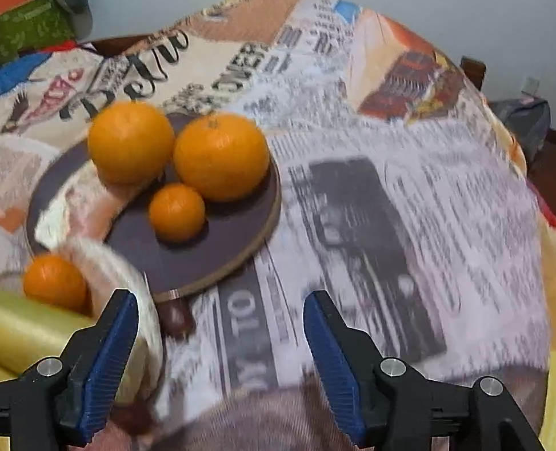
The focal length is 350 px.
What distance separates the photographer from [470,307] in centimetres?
21.5

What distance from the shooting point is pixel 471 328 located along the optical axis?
20.5cm

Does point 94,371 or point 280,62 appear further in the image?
point 280,62

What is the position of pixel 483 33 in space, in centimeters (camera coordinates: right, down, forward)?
(92.4, -78.9, 116.5)

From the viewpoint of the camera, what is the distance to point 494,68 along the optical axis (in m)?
1.27

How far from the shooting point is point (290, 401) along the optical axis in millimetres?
161

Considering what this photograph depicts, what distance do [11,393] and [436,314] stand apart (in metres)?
0.22

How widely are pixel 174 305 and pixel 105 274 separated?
41 mm

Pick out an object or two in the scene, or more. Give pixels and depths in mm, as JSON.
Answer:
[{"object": "plate", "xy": [219, 244], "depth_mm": 223}, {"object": "tabletop", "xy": [372, 200], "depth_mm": 258}]

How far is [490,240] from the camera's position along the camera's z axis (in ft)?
0.82

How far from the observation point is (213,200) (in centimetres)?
23.8

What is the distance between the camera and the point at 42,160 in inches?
10.71

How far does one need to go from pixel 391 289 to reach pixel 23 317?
19.9 cm

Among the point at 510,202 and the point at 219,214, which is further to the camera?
the point at 510,202

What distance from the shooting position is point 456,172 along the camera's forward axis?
0.945 feet

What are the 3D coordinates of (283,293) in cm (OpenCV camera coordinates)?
(0.3, 3.9, 20.2)

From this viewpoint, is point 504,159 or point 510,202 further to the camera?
point 504,159

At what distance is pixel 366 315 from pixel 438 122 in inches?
10.43
